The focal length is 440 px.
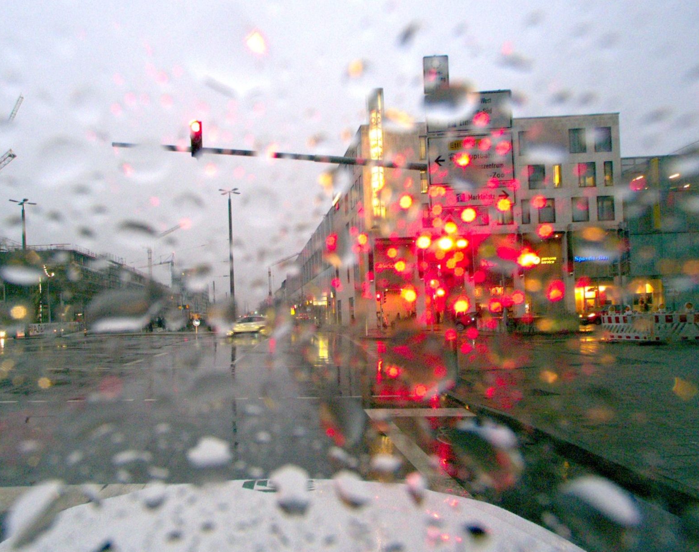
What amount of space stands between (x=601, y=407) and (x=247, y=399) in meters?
5.43

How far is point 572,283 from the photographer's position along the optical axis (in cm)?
4926

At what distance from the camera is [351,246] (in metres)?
52.4

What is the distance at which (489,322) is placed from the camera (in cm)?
2768

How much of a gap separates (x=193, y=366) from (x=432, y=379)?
3147 centimetres

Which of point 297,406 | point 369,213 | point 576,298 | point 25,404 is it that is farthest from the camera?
point 297,406

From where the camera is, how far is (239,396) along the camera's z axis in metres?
7.66

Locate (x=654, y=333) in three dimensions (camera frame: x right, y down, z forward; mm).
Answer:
(10238, 2063, 17092)

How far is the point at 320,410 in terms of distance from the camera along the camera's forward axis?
179 ft

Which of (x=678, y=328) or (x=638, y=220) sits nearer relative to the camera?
(x=678, y=328)

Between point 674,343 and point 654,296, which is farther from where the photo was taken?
point 654,296

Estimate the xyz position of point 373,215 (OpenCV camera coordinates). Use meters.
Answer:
(0.49, -1.48, 11.49)

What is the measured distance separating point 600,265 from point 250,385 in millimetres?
52907

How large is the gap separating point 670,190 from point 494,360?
52638 millimetres

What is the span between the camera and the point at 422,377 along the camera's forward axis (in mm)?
10453

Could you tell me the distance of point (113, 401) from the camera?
7166 millimetres

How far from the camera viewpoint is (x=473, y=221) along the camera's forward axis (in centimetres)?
4841

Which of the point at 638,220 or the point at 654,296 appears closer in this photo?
the point at 654,296

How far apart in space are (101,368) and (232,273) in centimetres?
3348

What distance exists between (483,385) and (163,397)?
20.5ft

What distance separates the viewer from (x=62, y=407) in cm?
644

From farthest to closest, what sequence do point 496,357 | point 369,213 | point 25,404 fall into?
1. point 496,357
2. point 369,213
3. point 25,404

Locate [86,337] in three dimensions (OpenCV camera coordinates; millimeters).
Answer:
(-25249, 5710, 37737)
